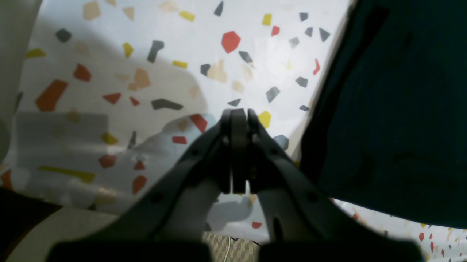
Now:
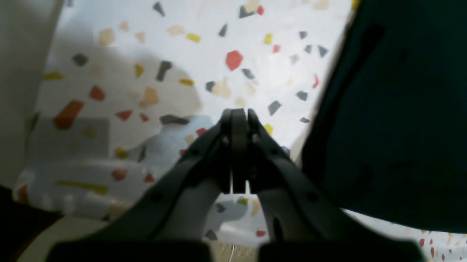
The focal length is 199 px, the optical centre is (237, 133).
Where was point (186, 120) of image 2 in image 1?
[180, 105]
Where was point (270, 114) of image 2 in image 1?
[269, 100]
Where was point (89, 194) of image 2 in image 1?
[74, 181]
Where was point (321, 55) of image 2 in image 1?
[323, 39]
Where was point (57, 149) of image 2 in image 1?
[40, 132]
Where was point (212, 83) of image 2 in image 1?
[207, 66]
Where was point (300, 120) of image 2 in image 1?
[300, 107]
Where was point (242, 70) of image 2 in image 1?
[239, 52]
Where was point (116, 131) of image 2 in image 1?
[103, 115]
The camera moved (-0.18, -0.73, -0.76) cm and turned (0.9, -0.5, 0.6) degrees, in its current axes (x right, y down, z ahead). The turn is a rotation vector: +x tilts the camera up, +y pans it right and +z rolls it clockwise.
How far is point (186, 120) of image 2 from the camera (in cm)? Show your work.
In image 1: (180, 105)
Lens distortion: small
With the camera's turn undone = (180, 105) rotated by (-0.9, 0.5, -0.6) degrees = (182, 109)
Disparity in y = 109 - 120 = -11 px
Pixels from centre = 109 - 133 = -24 px
Depth = (focal length * move down - pixels from centre * move ahead) / disparity = (199 * (-0.73) - (-24) * (-0.76)) / (-11) = (-145.27 - 18.24) / (-11) = -163.51 / (-11) = 14.9 cm
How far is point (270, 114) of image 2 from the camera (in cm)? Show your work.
In image 1: (269, 100)
Lens distortion: small
With the camera's turn undone = (269, 100) rotated by (-0.9, 0.5, -0.6) degrees = (270, 103)
Disparity in y = 103 - 114 = -11 px
Pixels from centre = 103 - 133 = -30 px
Depth = (focal length * move down - pixels from centre * move ahead) / disparity = (199 * (-0.73) - (-30) * (-0.76)) / (-11) = (-145.27 - 22.8) / (-11) = -168.07 / (-11) = 15.3 cm
